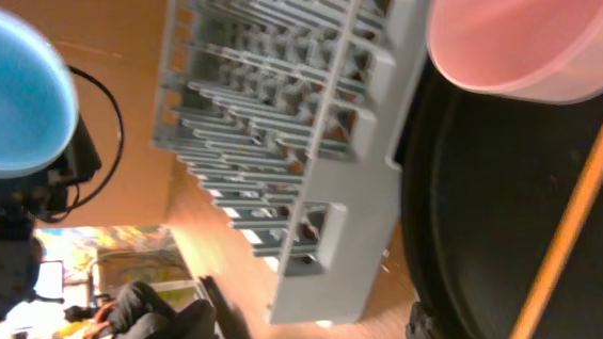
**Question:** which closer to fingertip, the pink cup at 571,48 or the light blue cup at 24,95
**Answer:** the pink cup

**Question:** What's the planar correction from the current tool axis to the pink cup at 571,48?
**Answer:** right by 0.098 m, then up by 0.066 m

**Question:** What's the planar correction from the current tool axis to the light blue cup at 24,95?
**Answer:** left by 0.177 m, then up by 0.037 m

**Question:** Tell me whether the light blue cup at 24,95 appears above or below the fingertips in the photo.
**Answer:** above

